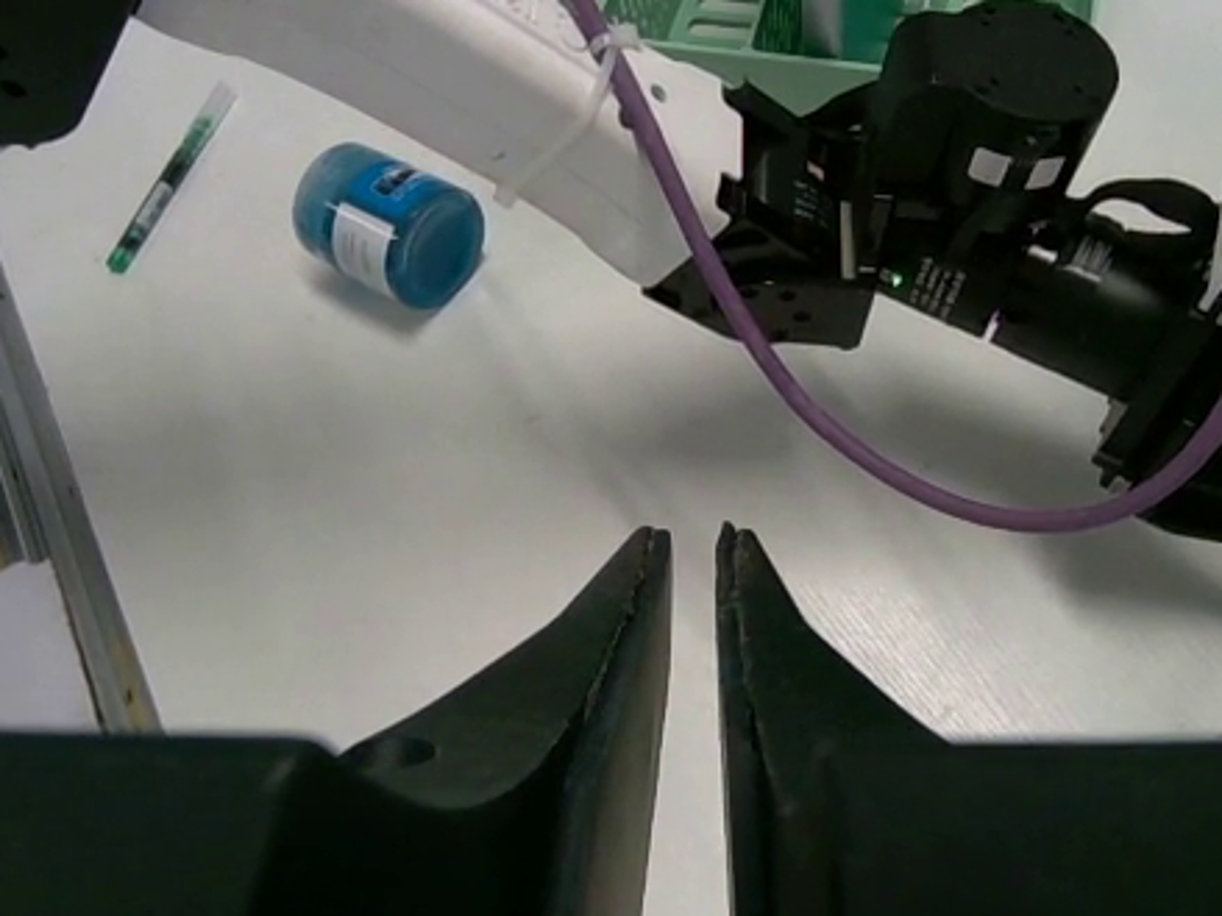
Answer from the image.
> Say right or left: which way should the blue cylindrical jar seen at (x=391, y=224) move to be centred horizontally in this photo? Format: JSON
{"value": "right"}
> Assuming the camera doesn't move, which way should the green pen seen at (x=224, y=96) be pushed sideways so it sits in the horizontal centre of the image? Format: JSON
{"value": "right"}
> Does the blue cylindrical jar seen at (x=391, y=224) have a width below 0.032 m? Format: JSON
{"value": false}
